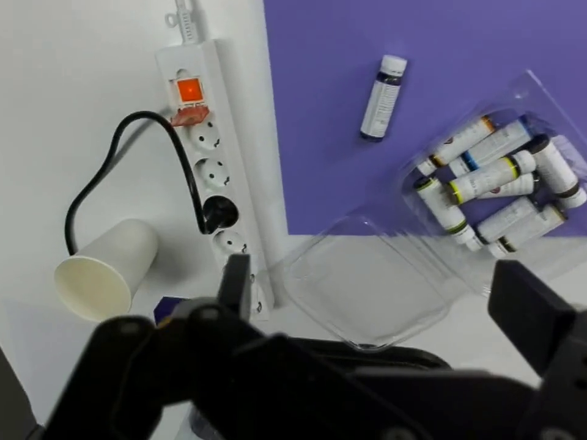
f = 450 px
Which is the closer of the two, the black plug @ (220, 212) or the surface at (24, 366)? The black plug @ (220, 212) is the nearer one.
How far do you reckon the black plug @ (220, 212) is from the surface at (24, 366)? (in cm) Just about 50.8 cm.
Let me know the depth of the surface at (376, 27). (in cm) I'd estimate 40.8 cm.
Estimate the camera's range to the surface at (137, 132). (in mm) Somewhere near 497 mm.
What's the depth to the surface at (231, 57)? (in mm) 441 mm or so.
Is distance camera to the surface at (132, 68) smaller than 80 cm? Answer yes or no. Yes
